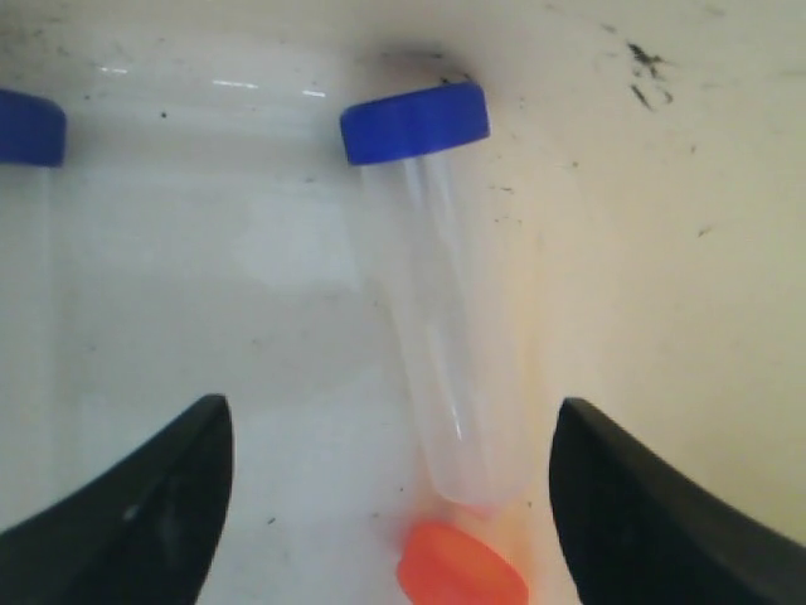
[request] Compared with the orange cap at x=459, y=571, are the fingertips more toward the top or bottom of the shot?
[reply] Top.
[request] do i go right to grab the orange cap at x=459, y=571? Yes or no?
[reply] Yes.
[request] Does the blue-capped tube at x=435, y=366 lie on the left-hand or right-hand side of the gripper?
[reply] Right.
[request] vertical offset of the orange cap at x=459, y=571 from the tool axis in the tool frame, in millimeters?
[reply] Down: 53 millimeters.
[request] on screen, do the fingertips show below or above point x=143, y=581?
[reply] Above.
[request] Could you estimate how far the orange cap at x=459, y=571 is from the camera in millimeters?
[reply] 158 millimeters.
